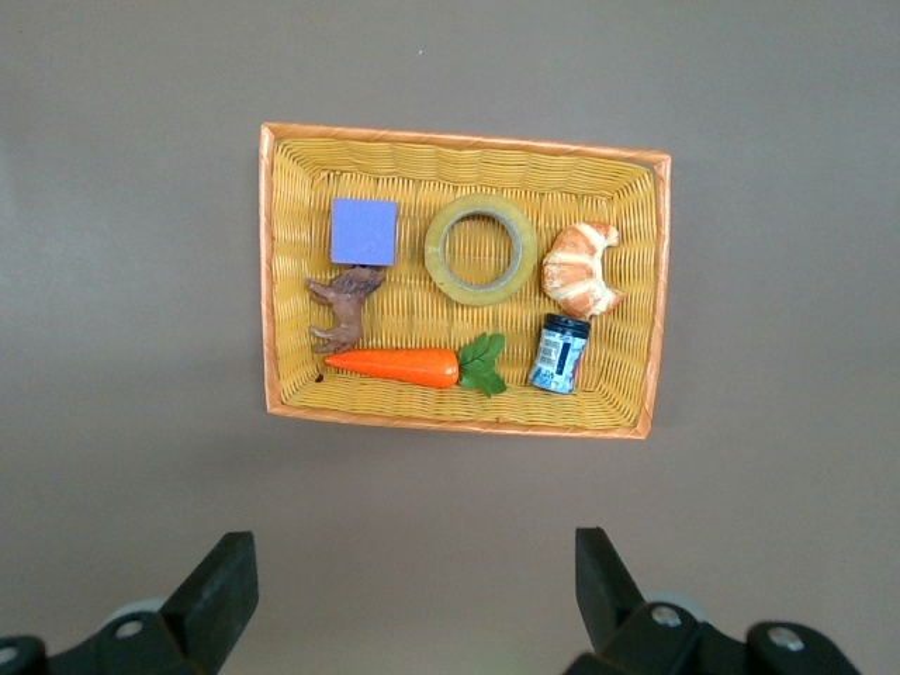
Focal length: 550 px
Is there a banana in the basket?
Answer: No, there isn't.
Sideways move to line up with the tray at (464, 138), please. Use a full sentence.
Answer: The sideways correction needed to align the end effector with the tray at (464, 138) is 2.5 centimeters right.
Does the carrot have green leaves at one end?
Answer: Yes, it does.
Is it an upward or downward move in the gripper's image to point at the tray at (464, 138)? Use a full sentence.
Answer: In the wrist camera image, pointing straight at the tray at (464, 138) requires the gripper to move up.
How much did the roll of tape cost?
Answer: Can't tell from the photo.
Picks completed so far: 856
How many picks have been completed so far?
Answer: So far, 856 picks have been completed.
